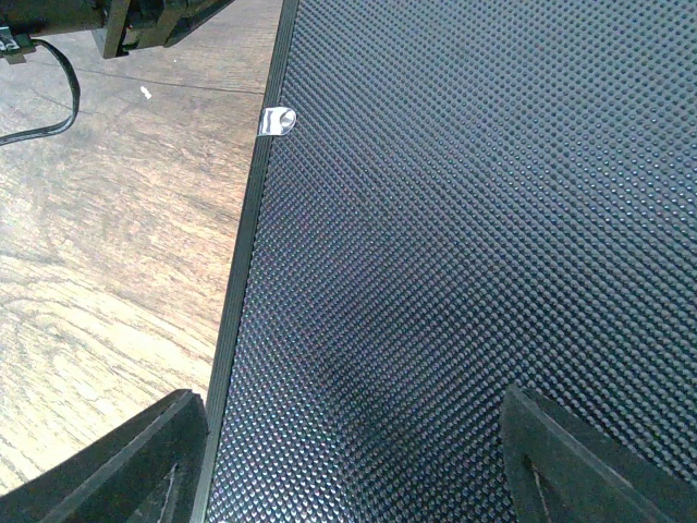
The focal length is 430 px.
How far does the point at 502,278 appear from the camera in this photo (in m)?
0.109

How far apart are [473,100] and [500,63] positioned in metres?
0.014

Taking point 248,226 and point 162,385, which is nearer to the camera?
point 248,226

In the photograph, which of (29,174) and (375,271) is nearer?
(375,271)

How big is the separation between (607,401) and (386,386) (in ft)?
0.168

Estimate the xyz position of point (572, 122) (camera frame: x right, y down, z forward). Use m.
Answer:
(0.060, -0.037, 0.113)

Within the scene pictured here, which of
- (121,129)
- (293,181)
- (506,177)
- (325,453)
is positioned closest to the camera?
(325,453)

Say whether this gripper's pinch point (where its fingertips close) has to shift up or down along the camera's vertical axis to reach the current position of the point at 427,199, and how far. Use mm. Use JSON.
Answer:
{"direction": "up", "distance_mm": 52}

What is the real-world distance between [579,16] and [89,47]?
35.0 cm

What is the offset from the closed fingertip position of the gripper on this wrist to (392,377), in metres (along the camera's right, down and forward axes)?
(0.011, -0.004, 0.017)

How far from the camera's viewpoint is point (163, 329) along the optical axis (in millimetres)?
225

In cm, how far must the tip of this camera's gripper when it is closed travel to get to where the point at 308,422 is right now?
2.8

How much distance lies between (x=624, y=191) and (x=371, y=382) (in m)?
0.080

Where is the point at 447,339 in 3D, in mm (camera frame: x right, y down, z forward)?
(26, 20, 110)

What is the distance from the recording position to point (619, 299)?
0.322ft

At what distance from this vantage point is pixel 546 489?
7.8 cm

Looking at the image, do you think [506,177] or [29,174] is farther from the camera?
[29,174]

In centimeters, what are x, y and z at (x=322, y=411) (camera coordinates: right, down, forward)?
(-0.6, 4.1, 11.7)

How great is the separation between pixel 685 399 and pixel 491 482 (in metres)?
0.045

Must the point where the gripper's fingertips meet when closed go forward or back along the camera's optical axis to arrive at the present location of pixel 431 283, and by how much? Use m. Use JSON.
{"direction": "forward", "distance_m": 0.020}

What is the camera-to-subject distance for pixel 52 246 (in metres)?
0.279

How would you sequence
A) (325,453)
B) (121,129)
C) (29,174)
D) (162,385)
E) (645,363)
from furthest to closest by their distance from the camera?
(29,174)
(121,129)
(162,385)
(645,363)
(325,453)

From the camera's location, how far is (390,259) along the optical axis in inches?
4.76

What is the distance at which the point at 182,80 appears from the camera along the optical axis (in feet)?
0.897

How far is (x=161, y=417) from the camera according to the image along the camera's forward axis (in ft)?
0.250

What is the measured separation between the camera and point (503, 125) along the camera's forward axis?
0.392 ft

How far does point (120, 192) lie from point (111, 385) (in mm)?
119
